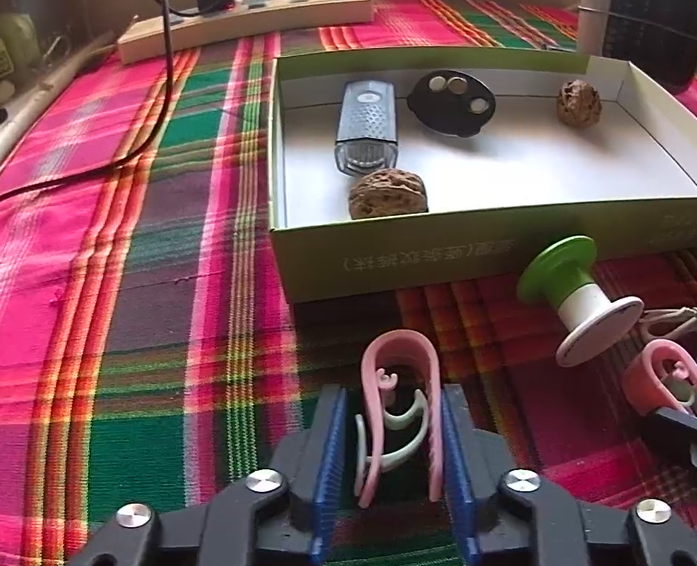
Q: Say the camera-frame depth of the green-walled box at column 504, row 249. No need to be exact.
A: 14 centimetres.
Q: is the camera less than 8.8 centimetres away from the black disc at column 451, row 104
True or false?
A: False.
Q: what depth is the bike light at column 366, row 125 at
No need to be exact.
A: 18 centimetres.
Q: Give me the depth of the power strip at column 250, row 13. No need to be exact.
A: 34 centimetres.
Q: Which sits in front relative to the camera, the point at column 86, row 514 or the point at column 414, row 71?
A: The point at column 86, row 514.
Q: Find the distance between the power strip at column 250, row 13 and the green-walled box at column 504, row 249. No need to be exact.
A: 34 centimetres.
